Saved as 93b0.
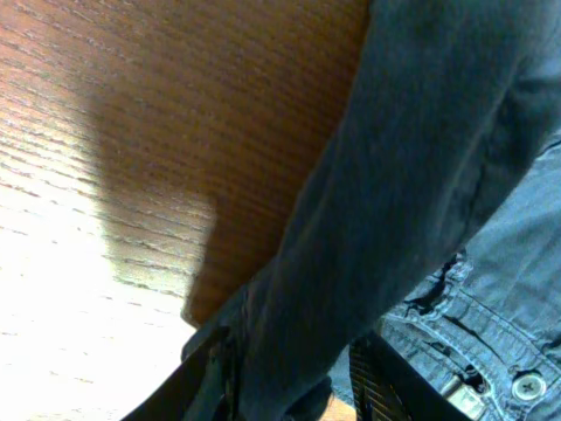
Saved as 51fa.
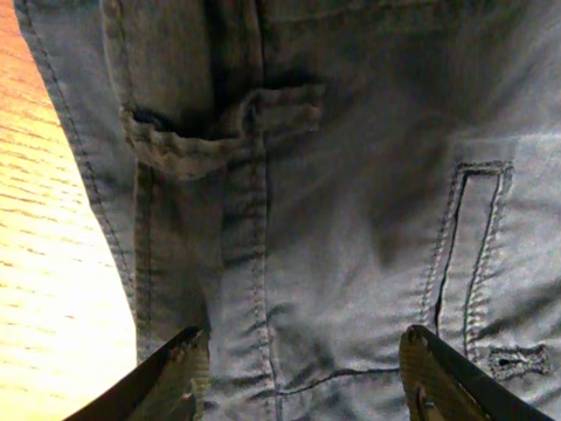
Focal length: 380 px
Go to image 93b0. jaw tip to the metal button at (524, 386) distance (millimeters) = 132
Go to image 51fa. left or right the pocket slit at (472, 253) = right
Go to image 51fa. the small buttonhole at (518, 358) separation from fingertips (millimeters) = 113
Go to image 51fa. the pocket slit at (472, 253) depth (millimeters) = 140
